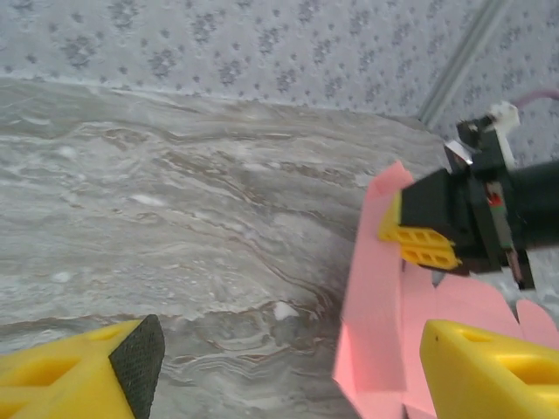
Based on this photo, what's the distance between the spot at pixel (x=334, y=103) and the spot at pixel (x=291, y=13) in metres? 0.221
Please compare the spot at pixel (x=334, y=103) and the spot at pixel (x=76, y=306) and say which is nearer to the camera. spot at pixel (x=76, y=306)
Assess if the spot at pixel (x=176, y=390) is at a larger distance from the camera than the spot at pixel (x=137, y=274). (yes/no) No.
Estimate how far the spot at pixel (x=176, y=390) lies from the spot at pixel (x=182, y=155) in the physical scene. In metres, please. 0.284
